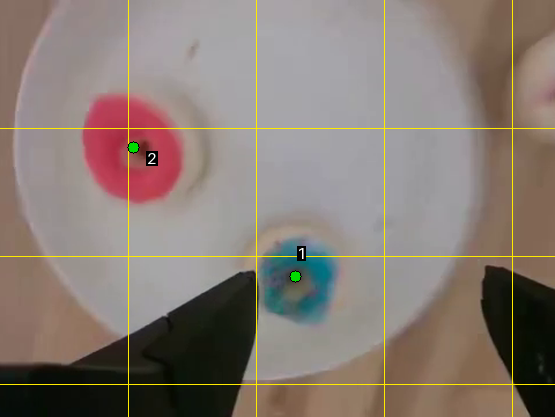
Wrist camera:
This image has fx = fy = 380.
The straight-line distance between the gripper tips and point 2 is 11.1 centimeters.
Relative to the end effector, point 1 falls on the left.
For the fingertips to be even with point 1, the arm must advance 5.5 centimeters.
